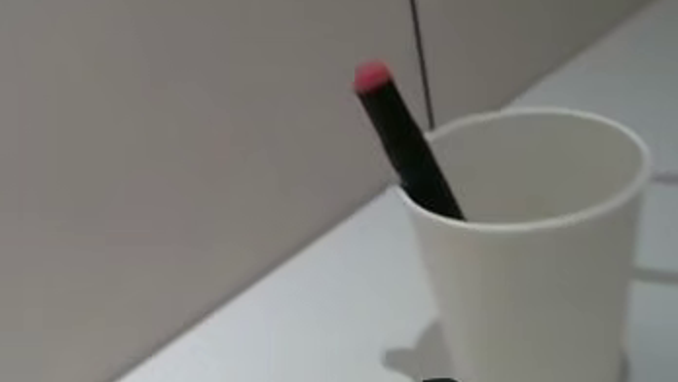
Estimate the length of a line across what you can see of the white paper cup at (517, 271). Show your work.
Physical span ≈ 7.3 cm
Edge pixels: (424, 258), (628, 287)
Span in pixels = √((628 − 424)² + (287 − 258)²) = 206 px
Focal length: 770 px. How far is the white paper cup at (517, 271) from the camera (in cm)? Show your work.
Distance from the camera = focal length × physical span / span in pixels = 770 × 7.3 / 206 = 27.3 cm
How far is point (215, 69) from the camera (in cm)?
39.6
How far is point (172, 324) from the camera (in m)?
0.414
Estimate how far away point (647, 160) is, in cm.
25.7
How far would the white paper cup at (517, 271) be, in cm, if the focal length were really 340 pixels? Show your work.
Distance from the camera = focal length × physical span / span in pixels = 340 × 7.3 / 206 = 12.0 cm
